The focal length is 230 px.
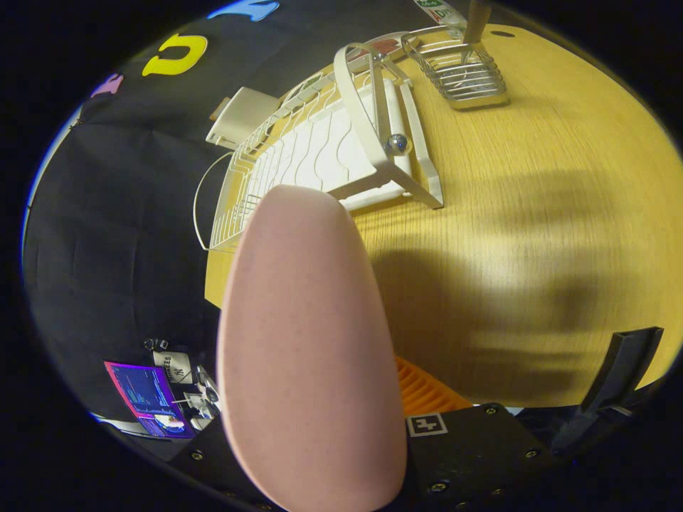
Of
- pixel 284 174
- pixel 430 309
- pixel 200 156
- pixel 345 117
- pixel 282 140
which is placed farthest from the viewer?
pixel 200 156

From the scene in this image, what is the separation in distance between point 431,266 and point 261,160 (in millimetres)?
476

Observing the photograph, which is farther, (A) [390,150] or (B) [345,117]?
(B) [345,117]

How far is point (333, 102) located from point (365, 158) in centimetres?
18.7

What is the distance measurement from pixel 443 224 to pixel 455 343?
4.38 inches

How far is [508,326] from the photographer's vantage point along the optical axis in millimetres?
127

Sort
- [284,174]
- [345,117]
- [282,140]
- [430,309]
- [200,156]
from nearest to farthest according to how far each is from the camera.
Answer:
1. [430,309]
2. [345,117]
3. [284,174]
4. [282,140]
5. [200,156]

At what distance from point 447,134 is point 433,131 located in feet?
0.057

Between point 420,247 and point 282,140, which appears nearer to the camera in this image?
point 420,247

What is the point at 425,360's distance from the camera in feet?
0.549

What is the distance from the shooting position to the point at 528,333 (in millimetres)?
114

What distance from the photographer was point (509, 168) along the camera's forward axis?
139mm

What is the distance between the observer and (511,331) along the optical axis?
0.408ft

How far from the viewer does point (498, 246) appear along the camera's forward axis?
5.62 inches

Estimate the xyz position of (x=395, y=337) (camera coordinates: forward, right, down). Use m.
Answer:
(0.192, 0.047, 0.083)

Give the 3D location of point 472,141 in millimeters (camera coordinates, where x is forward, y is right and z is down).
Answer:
(165, 115, -123)

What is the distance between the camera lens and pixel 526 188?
0.129 metres

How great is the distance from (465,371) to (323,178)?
0.984ft

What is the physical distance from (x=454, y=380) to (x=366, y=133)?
209 millimetres

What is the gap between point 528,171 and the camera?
5.01 inches

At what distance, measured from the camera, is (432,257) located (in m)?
0.181

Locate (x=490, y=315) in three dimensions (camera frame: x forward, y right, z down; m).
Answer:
(0.138, 0.107, 0.049)
